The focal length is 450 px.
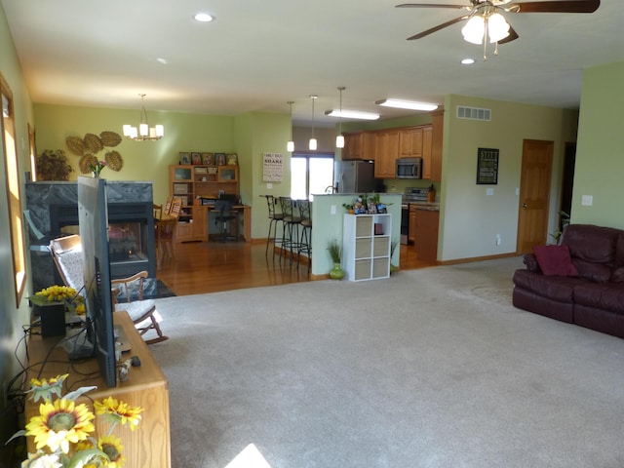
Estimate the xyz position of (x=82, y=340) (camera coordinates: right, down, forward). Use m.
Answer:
(-1.00, 0.47, 1.96)

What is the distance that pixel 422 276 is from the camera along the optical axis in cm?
630

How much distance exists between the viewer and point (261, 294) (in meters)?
5.24

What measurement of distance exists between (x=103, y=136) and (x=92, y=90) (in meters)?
1.95

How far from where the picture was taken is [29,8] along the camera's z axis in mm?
3320

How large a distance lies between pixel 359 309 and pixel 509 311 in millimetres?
1581

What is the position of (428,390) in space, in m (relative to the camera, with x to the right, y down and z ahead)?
(0.77, 1.04, 2.97)

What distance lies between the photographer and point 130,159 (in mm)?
8773

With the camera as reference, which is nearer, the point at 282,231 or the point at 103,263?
the point at 103,263

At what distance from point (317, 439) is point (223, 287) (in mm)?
3392

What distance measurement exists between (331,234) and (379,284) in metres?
0.95

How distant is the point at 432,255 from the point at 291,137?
385 centimetres

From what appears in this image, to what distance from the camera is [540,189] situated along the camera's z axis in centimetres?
798

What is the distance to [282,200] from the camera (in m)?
7.51

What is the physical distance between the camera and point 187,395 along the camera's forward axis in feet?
9.41

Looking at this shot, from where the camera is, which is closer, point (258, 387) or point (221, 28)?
point (258, 387)

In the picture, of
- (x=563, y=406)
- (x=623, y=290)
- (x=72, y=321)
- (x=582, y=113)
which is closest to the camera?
(x=72, y=321)

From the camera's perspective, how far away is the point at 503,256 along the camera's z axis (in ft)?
25.3

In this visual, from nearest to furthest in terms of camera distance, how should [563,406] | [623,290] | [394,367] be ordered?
[563,406], [394,367], [623,290]

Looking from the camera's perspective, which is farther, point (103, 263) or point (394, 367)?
point (394, 367)

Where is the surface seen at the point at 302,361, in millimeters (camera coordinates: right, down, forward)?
(-70, 968, 3416)

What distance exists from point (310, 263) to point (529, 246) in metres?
4.13

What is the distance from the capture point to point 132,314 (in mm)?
3293
